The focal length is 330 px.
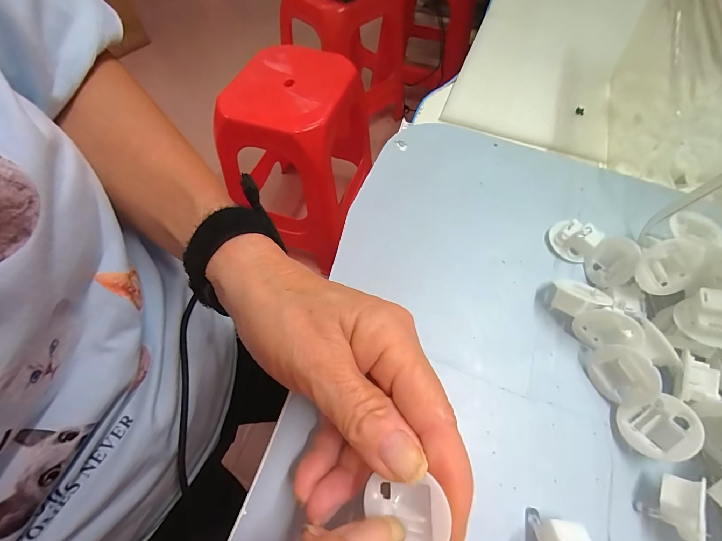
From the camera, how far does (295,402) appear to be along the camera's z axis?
0.593 ft

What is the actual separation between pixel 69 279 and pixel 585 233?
0.996ft

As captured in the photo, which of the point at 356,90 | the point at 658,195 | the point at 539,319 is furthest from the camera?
the point at 356,90

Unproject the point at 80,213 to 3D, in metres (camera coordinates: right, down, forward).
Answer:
(-0.147, -0.030, 0.173)

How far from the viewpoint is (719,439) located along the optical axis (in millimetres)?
169

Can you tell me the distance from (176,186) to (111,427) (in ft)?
0.56

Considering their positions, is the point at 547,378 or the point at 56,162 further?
the point at 547,378

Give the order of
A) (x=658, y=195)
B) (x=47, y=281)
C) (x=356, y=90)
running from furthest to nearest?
(x=356, y=90) > (x=658, y=195) > (x=47, y=281)

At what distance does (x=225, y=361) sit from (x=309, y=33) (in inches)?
44.19

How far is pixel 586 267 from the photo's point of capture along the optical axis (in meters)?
0.23

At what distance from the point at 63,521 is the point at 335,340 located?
222mm

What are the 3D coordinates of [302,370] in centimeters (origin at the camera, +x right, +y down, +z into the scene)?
(-2.2, 3.8, 12.7)

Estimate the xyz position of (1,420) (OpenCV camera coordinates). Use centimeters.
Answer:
(-16.2, 6.7, 14.9)

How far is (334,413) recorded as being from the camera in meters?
0.13

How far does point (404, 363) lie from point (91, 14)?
287mm

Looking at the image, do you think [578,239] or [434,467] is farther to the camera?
[578,239]

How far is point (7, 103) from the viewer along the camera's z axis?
0.15 meters

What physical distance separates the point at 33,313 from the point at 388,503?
0.581 ft

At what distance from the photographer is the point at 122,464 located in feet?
0.72

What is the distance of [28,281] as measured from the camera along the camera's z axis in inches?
5.77

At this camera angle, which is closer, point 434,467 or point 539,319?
point 434,467

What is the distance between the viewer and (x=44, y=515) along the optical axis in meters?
0.19

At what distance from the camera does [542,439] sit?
18.1cm
